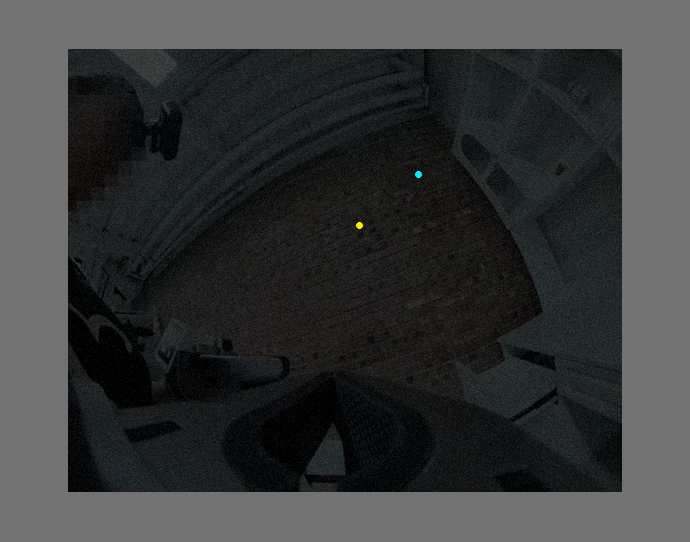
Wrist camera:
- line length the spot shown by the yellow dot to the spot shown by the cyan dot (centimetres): 59.6
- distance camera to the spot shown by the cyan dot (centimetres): 114.3
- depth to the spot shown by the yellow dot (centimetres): 114.8
